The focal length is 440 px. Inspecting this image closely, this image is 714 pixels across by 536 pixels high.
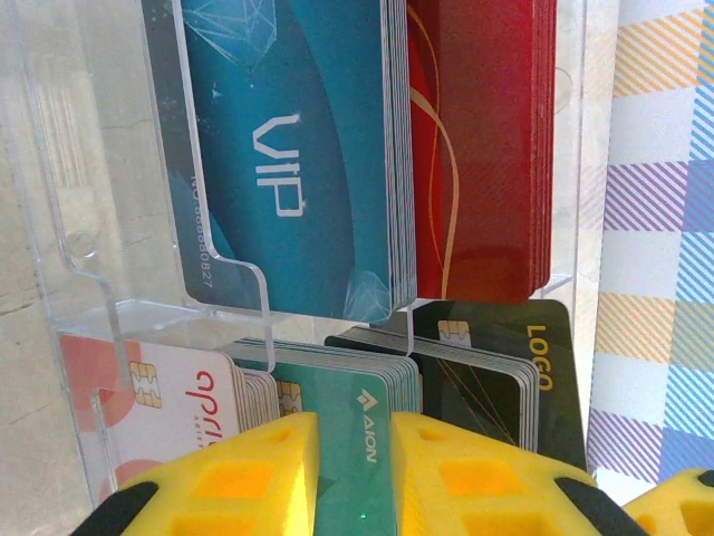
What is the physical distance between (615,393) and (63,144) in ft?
2.295

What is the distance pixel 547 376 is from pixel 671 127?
1.926 ft

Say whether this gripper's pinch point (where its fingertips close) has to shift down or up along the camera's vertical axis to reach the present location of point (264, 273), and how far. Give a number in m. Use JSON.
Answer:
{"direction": "up", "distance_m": 0.034}

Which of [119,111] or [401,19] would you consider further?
[119,111]

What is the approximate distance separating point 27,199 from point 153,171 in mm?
32

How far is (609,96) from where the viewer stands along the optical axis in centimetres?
50.6

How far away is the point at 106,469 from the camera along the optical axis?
0.123 m

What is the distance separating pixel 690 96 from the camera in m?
0.519

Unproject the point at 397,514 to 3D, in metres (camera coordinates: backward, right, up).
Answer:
(-0.084, 0.009, -0.047)

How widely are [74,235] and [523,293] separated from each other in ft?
0.371

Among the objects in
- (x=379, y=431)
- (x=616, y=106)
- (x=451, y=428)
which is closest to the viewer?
(x=451, y=428)

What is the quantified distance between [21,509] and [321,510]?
77mm

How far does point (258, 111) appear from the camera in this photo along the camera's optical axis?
93 millimetres

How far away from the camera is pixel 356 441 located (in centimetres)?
10.4

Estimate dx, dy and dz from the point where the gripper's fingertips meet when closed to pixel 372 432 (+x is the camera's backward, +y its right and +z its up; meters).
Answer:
(-0.009, 0.004, -0.003)

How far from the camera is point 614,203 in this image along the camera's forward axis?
0.581 metres

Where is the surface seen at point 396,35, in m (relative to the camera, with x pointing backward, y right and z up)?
(-0.083, 0.009, 0.045)

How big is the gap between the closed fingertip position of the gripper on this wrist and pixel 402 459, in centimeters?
2.0

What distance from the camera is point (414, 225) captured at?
0.318 feet

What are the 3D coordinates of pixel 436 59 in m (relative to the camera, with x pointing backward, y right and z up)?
(-0.092, 0.018, 0.044)

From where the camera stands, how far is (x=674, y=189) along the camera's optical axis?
0.539m

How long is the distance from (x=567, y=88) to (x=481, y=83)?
368mm

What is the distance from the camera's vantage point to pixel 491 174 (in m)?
0.094

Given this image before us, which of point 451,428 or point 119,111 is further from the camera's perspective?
point 119,111

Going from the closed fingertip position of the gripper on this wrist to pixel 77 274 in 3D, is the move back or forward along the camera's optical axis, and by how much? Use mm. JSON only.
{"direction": "forward", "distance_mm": 22}

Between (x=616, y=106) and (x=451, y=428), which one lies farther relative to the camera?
(x=616, y=106)

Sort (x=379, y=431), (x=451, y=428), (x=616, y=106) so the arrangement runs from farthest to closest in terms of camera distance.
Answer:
(x=616, y=106), (x=379, y=431), (x=451, y=428)
